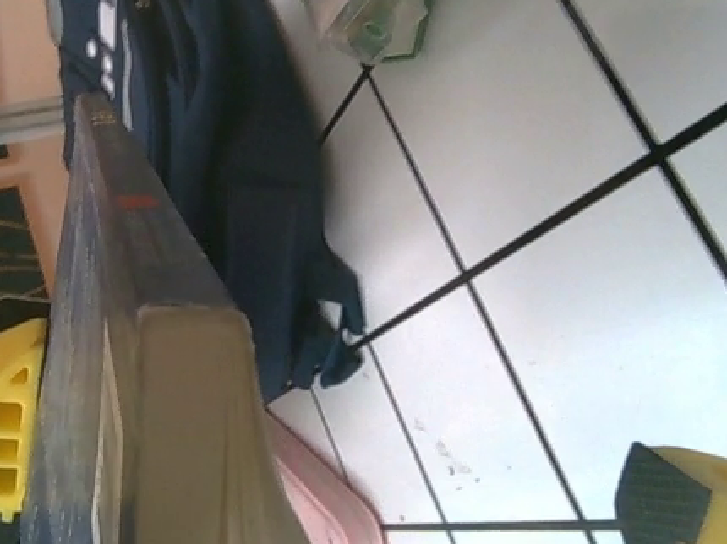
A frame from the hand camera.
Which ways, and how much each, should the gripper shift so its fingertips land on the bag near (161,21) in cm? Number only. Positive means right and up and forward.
-7.2, 1.5, 32.4
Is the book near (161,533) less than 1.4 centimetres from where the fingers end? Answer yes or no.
No
